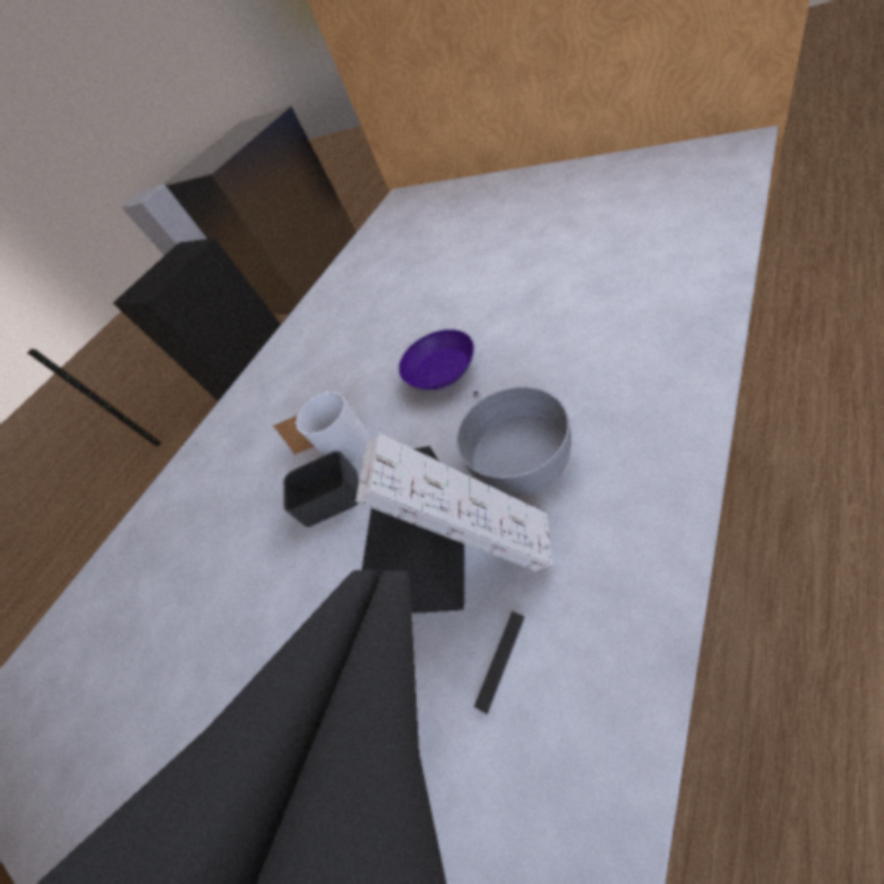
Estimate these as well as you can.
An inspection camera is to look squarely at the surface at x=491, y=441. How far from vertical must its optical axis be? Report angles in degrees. 1
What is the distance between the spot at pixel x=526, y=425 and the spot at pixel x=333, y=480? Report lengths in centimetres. 27.9
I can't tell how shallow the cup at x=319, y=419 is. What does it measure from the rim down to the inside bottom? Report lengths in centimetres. 7.3
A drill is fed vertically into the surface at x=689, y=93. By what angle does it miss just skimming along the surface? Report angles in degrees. 0
